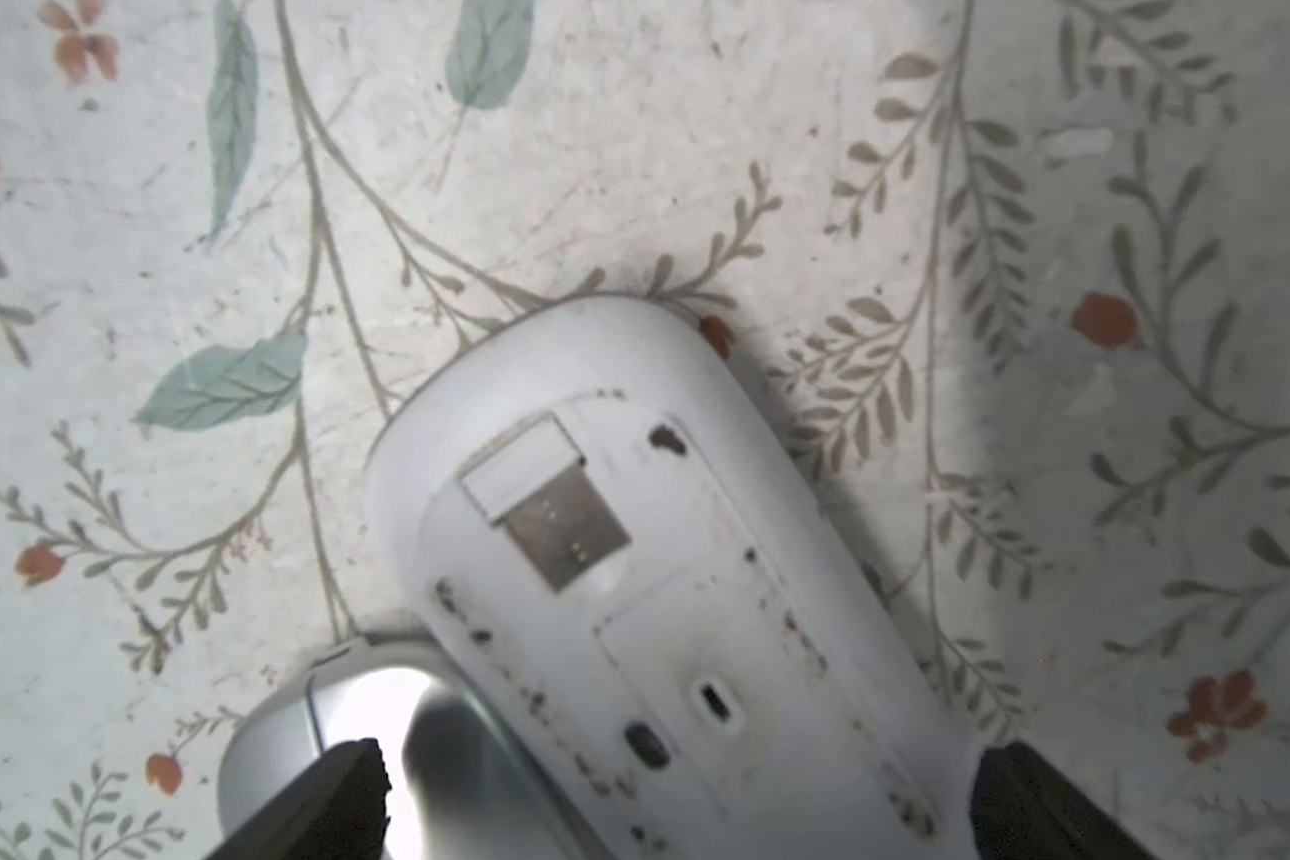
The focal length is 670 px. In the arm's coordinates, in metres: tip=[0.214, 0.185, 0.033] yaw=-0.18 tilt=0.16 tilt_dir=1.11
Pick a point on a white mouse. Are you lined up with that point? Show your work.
White mouse: pixel (650, 639)
Where the gripper would land: (691, 764)
Gap right in the picture ≈ -0.006 m
Gap up in the picture ≈ 0.019 m
Picture right, in the arm's axes = (cos(yaw), sin(yaw)) = (cos(-0.18), sin(-0.18)) = (0.984, -0.179)
Picture up, in the arm's axes = (-sin(yaw), cos(yaw)) = (0.179, 0.984)
Move = gap right × picture right + gap up × picture up = -0.006 × (0.984, -0.179) + 0.019 × (0.179, 0.984) = (-0.003, 0.020) m
Target = tip + move = (0.214, 0.185) + (-0.003, 0.020) = (0.211, 0.205) m
Length of the move = √((-0.003)² + 0.020²) = 0.02022 m
Lined up (within 0.02 m)? 0.02022 ≥ 0.02, so no
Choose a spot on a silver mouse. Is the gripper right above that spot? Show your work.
Silver mouse: pixel (475, 848)
Where the gripper would land: (691, 764)
Gap right in the picture ≈ -0.035 m
Gap up in the picture ≈ -0.023 m
Picture right, in the arm's axes = (cos(yaw), sin(yaw)) = (cos(-0.18), sin(-0.18)) = (0.984, -0.179)
Picture up, in the arm's axes = (-sin(yaw), cos(yaw)) = (0.179, 0.984)
Move = gap right × picture right + gap up × picture up = -0.035 × (0.984, -0.179) + (-0.023) × (0.179, 0.984) = (-0.039, -0.016) m
Target = tip + move = (0.214, 0.185) + (-0.039, -0.016) = (0.175, 0.169) m
Length of the move = √((-0.039)² + (-0.016)²) = 0.042 m
Lined up (within 0.02 m)? 0.042 ≥ 0.02, so no
